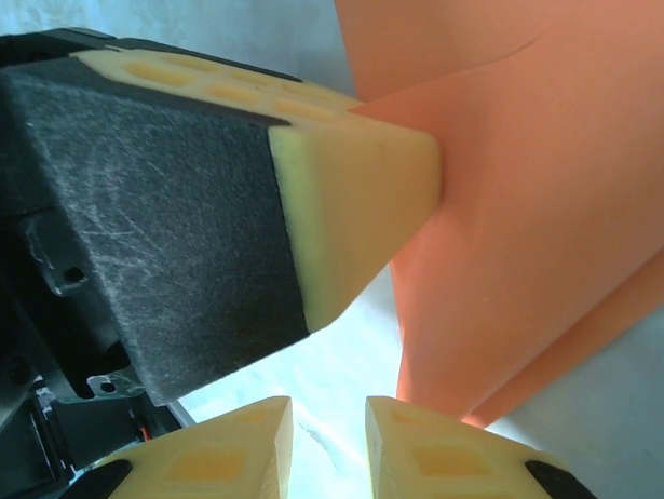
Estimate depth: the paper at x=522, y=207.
Depth: 0.08 m.
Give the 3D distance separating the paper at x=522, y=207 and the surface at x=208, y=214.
It's about 0.06 m.
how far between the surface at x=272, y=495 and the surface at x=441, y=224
I'd say 0.06 m.
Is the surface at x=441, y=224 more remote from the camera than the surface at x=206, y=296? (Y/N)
Y
